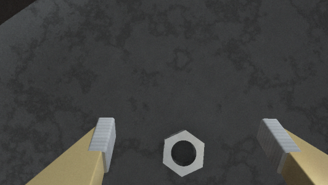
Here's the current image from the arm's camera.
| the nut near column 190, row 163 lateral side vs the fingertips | right |
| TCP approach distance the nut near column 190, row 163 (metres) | 0.076 |
